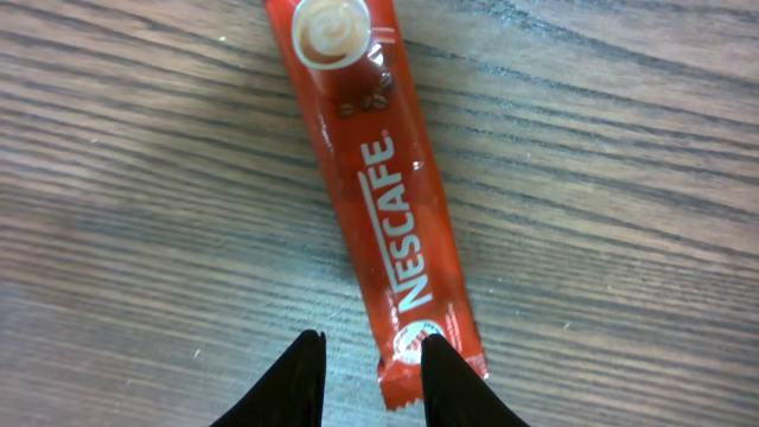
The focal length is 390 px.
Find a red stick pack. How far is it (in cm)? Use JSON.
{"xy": [338, 34], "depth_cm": 8.5}
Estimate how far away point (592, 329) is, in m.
0.115
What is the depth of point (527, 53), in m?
0.095
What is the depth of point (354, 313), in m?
0.119
